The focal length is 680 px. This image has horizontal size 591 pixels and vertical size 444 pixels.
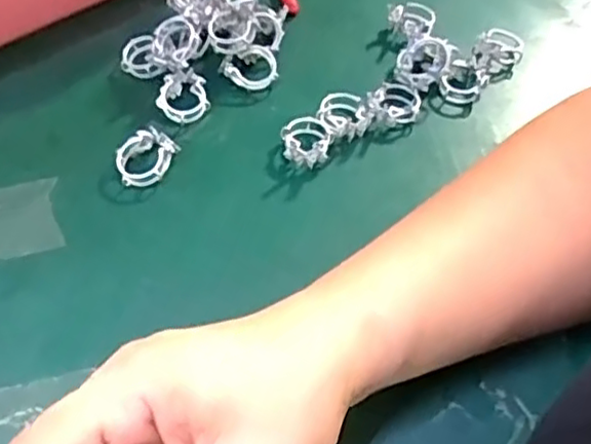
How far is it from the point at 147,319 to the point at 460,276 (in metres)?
0.143

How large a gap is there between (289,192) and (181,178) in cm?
5.6

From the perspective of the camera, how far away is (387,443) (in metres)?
0.275

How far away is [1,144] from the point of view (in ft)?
1.180

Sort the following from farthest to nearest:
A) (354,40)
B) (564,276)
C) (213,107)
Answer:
(354,40), (213,107), (564,276)

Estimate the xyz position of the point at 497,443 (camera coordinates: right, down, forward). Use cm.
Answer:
(8.2, 9.0, 27.6)

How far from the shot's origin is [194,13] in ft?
1.266

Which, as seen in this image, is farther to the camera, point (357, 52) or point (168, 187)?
point (357, 52)

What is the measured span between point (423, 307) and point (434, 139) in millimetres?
166

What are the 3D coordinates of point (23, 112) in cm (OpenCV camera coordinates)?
(-14.8, -5.9, 37.5)

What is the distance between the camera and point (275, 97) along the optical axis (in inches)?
15.30

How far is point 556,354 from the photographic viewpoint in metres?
0.297

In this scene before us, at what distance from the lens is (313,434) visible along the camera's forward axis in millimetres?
209

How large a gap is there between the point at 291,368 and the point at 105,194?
0.565 feet

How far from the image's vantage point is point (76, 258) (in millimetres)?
320

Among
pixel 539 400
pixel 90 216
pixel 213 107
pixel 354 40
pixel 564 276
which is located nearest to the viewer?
pixel 564 276

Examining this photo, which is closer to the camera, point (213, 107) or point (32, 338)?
point (32, 338)

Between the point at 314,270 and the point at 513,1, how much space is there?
0.252m

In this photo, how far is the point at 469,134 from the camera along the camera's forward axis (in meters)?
0.382

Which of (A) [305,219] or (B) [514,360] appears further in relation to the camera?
(A) [305,219]

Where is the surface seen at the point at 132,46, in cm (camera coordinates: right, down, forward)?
(-9.3, -10.0, 39.2)

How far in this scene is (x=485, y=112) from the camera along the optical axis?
0.394 m

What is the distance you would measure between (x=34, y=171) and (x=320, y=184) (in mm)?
146
